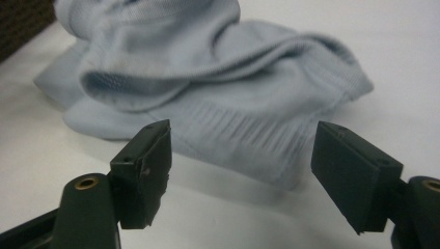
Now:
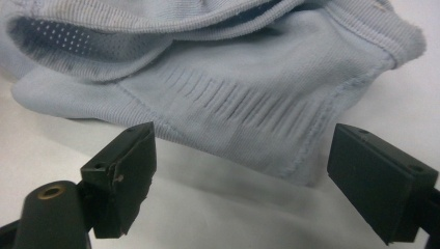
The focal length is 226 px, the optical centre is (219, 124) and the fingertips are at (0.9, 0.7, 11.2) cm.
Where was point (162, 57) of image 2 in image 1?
[181, 93]
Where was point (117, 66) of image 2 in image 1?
[149, 100]
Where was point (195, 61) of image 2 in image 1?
[206, 96]
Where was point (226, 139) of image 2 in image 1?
[229, 154]
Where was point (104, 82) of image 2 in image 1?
[138, 111]
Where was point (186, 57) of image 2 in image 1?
[199, 93]
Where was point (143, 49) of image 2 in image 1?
[168, 87]
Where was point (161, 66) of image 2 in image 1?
[180, 100]
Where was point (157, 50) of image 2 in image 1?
[178, 88]
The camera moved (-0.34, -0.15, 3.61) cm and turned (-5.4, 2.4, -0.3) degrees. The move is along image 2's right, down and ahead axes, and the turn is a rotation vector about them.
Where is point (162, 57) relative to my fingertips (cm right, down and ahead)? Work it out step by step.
Same point in image 1: (181, 93)
Lens distortion: small, but there's too little parallax to triangulate reliably
Depth by eye ≈ 12.7 cm
Right of the camera = (x - centre x) · depth / focal length = (162 - 219) · 12.7 / 226 = -3.2 cm
Down from the camera = (y - centre y) · depth / focal length = (57 - 124) · 12.7 / 226 = -3.8 cm
From the fingertips = (right, down, depth) - fingertips = (-3.2, -3.8, 12.7) - (0.9, 0.7, 11.2) = (-4.1, -4.5, 1.5) cm
Between the fingers? no
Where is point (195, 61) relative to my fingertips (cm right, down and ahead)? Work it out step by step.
Same point in image 1: (206, 96)
Lens distortion: small
Without the rotation = (206, 96) rotated by (5.4, -2.4, 0.3) degrees = (196, 74)
Shift in y = 74 - 61 = 13 px
Pixels from centre = 74 - 124 = -50 px
Depth = (focal length · move down - pixels from centre · move ahead) / shift = (226 · (-0.15) - (-50) · 3.61) / 13 = (-33.9 - (-180.5)) / 13 = 146.6 / 13 = 11.3 cm
Right of the camera = (x - centre x) · depth / focal length = (195 - 219) · 11.3 / 226 = -1.2 cm
Down from the camera = (y - centre y) · depth / focal length = (61 - 124) · 11.3 / 226 = -3.2 cm
From the fingertips = (right, down, depth) - fingertips = (-1.2, -3.2, 11.3) - (0.9, 0.7, 11.2) = (-2.1, -3.9, 0.1) cm
Between the fingers? no
